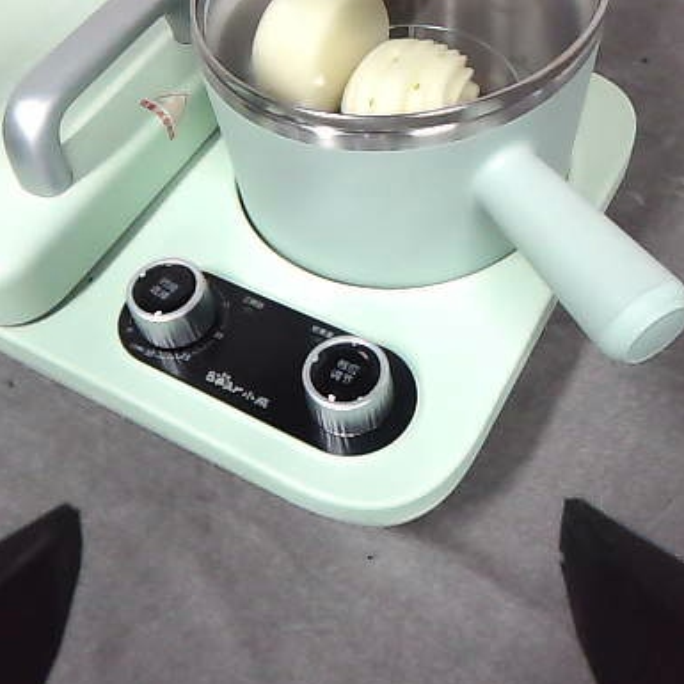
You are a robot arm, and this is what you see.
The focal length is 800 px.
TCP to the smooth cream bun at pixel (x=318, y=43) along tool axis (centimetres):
24
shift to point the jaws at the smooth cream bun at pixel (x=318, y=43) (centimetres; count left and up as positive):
(0, 7)
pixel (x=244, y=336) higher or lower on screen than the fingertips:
higher
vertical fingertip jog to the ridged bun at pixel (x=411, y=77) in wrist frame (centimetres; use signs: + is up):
5
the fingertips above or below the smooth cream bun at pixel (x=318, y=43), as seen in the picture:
below
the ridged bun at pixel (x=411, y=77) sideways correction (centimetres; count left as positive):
-3
